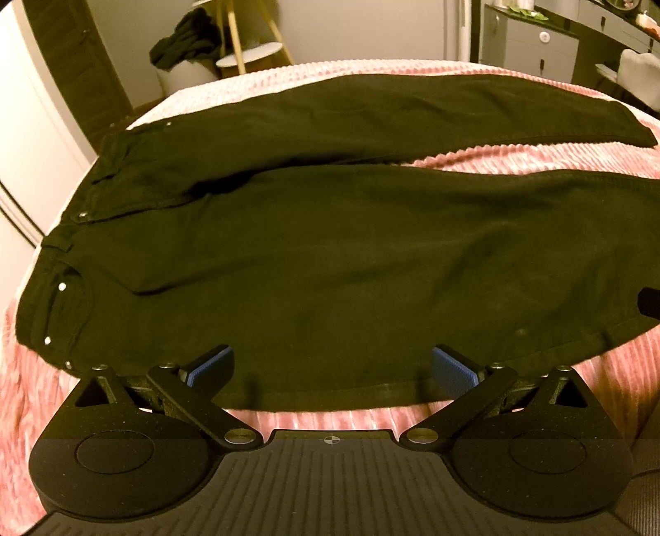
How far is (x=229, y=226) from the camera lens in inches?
10.50

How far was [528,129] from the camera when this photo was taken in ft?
1.015

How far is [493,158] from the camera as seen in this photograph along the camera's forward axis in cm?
28.7

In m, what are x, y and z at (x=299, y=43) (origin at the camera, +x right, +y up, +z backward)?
(-0.189, 1.384, -1.479)

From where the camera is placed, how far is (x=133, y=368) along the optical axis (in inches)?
7.86

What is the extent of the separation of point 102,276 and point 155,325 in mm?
107

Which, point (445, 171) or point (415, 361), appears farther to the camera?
point (445, 171)

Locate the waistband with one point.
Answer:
(62, 264)

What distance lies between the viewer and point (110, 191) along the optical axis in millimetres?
330

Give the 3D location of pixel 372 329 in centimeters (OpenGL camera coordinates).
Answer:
(2.7, -3.7, -20.0)

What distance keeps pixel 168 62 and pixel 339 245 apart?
1.792 m

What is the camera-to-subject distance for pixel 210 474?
0.156ft

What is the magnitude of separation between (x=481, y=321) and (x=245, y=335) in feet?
0.536

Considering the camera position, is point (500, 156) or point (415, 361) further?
point (500, 156)

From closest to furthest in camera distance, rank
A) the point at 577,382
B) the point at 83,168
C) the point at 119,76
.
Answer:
the point at 577,382
the point at 83,168
the point at 119,76

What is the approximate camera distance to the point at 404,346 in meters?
0.190

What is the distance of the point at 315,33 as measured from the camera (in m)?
1.418

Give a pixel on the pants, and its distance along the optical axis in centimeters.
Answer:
(330, 256), 23.7 centimeters

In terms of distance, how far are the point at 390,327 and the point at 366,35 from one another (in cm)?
187.0
